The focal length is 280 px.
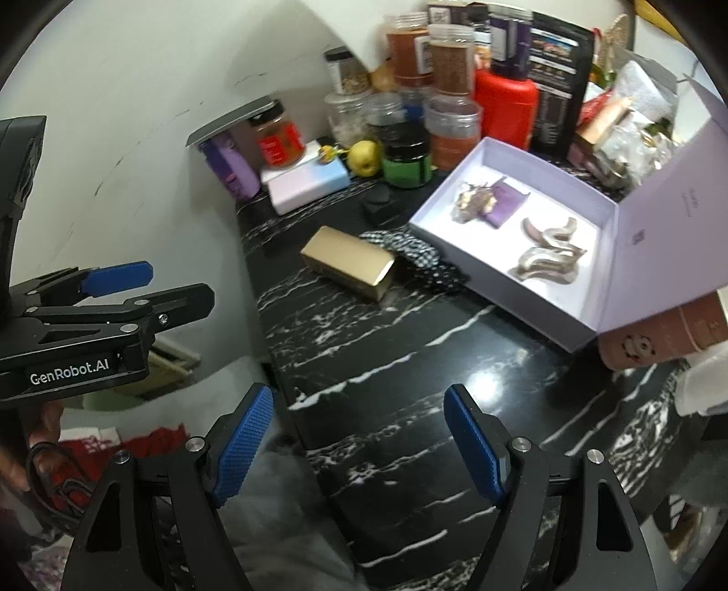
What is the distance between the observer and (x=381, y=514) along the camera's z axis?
0.703ft

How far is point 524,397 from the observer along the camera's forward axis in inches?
9.23

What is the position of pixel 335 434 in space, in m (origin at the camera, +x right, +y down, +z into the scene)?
(-0.024, 0.123, 0.257)

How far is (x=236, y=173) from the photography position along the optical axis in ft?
1.257

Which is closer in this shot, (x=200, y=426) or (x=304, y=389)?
(x=304, y=389)

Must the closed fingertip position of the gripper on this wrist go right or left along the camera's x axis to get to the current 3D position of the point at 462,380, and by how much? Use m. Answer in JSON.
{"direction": "right", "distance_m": 0.100}

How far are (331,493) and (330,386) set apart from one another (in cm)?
11.2

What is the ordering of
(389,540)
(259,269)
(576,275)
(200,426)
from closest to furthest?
(389,540)
(576,275)
(259,269)
(200,426)

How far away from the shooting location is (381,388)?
0.884ft

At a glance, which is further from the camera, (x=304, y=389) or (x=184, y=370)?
(x=184, y=370)

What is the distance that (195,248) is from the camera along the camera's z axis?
516 mm

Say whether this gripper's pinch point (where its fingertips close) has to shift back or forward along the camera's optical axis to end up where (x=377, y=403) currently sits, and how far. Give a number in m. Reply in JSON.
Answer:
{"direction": "forward", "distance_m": 0.134}

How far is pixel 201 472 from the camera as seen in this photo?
6.3 centimetres

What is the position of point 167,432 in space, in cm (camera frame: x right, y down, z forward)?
(-48.8, 31.0, 54.1)

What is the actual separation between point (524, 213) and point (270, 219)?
1.222 ft

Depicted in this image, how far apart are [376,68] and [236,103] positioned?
8.77 inches

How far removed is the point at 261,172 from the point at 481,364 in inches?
17.47

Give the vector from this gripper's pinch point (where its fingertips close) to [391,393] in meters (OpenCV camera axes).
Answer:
(0.030, 0.045, 0.136)

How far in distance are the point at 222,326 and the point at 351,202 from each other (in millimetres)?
593

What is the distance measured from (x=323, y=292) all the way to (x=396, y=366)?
0.123 metres

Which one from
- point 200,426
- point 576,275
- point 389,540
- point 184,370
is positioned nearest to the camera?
point 389,540

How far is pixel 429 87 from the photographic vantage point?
291 millimetres

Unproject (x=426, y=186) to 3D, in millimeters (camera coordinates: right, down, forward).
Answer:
(98, -181, 373)

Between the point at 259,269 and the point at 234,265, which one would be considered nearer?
the point at 259,269

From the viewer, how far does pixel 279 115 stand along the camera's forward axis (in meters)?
0.330

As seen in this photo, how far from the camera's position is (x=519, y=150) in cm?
30.2

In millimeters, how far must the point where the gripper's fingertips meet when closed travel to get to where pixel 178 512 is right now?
97
